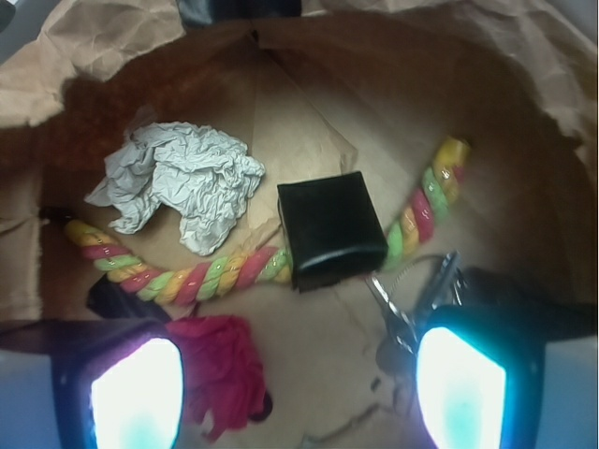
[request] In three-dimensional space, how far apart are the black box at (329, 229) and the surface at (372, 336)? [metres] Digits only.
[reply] 0.066
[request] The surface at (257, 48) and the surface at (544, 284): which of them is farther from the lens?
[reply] surface at (257, 48)
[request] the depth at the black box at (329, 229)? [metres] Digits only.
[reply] 0.131
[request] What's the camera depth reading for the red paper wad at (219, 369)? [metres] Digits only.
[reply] 0.134
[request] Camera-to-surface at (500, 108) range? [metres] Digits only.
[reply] 0.111
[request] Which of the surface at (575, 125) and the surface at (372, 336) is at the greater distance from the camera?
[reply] surface at (372, 336)
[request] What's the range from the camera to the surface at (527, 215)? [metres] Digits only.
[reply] 0.131
